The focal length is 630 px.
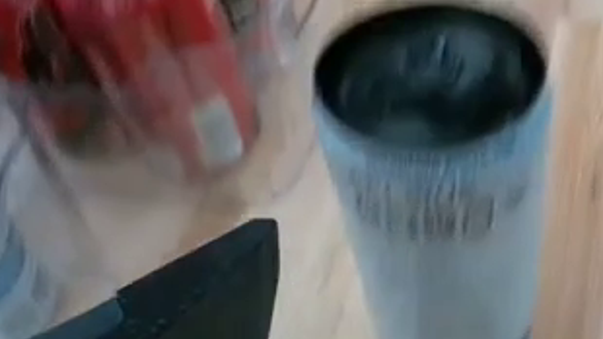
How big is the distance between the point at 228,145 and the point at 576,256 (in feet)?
0.583

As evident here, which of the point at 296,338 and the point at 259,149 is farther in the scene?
the point at 259,149

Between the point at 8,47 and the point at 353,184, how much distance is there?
230 millimetres

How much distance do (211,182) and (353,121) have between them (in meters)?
0.217

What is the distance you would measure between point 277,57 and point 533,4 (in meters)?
0.171

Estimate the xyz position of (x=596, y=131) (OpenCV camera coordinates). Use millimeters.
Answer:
(156, -20, 314)

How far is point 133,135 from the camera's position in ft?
1.068

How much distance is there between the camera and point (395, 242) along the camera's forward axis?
0.150 metres

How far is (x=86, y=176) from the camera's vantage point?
0.375m

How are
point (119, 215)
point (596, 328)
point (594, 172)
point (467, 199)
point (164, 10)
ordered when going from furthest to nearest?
point (119, 215) → point (594, 172) → point (164, 10) → point (596, 328) → point (467, 199)

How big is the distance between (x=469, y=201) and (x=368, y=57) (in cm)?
4.2

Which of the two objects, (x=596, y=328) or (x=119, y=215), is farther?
(x=119, y=215)

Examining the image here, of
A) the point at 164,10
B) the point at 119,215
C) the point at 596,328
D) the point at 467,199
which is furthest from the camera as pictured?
the point at 119,215

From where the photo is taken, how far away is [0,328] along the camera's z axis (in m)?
0.284

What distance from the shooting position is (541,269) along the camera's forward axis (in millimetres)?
271

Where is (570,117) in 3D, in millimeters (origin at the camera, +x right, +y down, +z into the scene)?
(146, -28, 324)

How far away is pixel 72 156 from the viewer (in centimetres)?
38.4

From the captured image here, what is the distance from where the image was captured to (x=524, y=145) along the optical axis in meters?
0.132

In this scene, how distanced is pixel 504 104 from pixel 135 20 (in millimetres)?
182

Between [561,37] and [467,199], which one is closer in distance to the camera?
[467,199]

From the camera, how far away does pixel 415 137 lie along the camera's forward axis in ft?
0.448

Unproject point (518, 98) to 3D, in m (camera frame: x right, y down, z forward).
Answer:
(0.047, -0.016, 0.132)

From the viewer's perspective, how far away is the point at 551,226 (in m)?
0.284
